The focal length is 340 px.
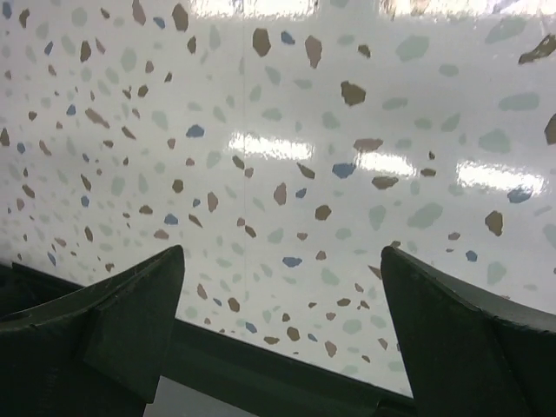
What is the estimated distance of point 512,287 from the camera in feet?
0.833

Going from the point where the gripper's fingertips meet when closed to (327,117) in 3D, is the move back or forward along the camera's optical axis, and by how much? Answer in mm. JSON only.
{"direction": "forward", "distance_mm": 105}

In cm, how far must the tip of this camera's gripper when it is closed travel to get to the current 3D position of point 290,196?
14.6

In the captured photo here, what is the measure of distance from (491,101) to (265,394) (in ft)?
1.238

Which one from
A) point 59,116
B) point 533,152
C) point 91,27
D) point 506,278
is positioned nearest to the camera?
point 533,152

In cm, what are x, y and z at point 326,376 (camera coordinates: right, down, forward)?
(4.4, 17.2, 35.9)

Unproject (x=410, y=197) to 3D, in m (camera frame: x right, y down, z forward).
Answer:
(0.094, -0.012, 0.255)

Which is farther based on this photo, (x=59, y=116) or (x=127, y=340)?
(x=59, y=116)

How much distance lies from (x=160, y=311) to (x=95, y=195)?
314 mm

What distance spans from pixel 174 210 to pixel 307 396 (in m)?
0.251

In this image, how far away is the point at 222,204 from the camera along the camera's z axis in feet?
1.054

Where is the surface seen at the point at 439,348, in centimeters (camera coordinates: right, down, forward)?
(4.3, 3.7, 9.3)

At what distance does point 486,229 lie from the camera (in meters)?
0.245

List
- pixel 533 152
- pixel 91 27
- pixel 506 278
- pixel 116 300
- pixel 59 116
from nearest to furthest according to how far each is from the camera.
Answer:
pixel 116 300
pixel 533 152
pixel 506 278
pixel 91 27
pixel 59 116

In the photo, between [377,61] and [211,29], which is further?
[211,29]

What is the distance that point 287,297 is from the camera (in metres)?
0.338

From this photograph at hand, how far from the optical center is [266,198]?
0.989 ft

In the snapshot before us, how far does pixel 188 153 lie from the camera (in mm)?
312

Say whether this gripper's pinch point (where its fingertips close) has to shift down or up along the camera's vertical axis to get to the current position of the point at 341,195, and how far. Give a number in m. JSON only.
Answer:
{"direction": "up", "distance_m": 0.033}

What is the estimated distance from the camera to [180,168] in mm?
322

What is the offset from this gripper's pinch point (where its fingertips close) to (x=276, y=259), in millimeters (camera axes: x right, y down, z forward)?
(-6, 25, 174)

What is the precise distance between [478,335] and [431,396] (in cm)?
3.6

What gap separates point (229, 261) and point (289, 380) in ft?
0.513

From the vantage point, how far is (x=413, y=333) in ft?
0.365

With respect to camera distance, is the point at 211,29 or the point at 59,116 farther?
the point at 59,116

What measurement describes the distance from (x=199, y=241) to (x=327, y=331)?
0.157m

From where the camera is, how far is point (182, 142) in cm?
30.9
